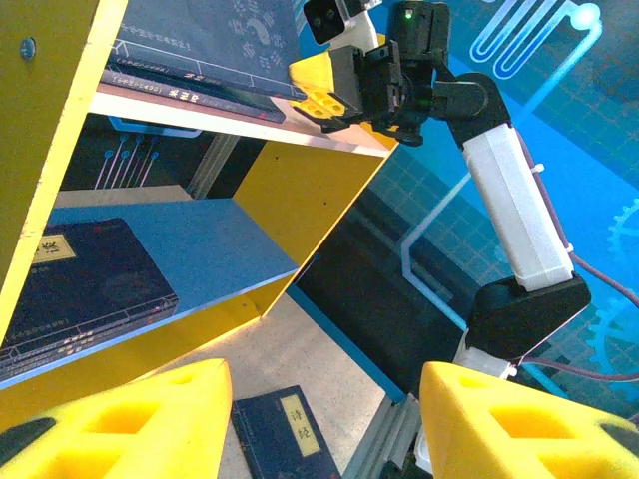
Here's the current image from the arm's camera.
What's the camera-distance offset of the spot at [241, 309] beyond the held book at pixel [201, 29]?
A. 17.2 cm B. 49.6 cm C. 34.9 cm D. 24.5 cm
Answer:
B
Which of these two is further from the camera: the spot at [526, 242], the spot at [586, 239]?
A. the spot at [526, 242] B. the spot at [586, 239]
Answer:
B
